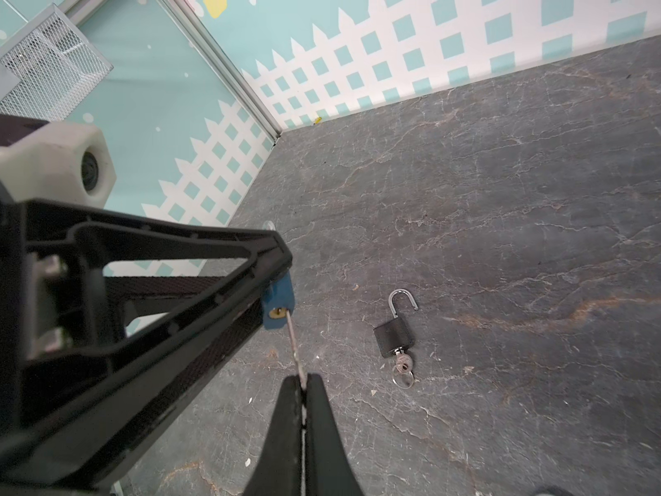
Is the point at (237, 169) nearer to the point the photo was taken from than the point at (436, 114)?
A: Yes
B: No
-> B: No
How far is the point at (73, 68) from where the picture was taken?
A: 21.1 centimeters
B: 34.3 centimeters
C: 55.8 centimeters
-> B: 34.3 centimeters
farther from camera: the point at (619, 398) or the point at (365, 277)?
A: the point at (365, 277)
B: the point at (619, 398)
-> A: the point at (365, 277)
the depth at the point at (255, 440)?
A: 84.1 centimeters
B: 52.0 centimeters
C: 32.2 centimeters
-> C: 32.2 centimeters
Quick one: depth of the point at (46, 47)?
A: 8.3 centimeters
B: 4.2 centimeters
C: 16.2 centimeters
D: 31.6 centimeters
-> D: 31.6 centimeters
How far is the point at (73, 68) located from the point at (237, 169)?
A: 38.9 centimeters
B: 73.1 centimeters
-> A: 38.9 centimeters
